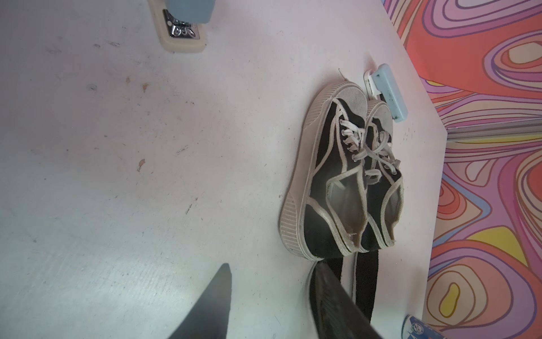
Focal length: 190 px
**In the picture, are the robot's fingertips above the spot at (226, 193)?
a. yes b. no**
b

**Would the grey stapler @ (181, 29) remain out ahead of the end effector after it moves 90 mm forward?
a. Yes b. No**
a

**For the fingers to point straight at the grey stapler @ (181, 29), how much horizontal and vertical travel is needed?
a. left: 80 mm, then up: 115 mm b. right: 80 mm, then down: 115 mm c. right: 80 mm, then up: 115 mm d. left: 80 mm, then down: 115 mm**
a

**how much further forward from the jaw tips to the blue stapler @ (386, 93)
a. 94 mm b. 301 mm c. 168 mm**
b

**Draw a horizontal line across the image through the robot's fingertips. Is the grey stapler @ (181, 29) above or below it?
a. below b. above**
b

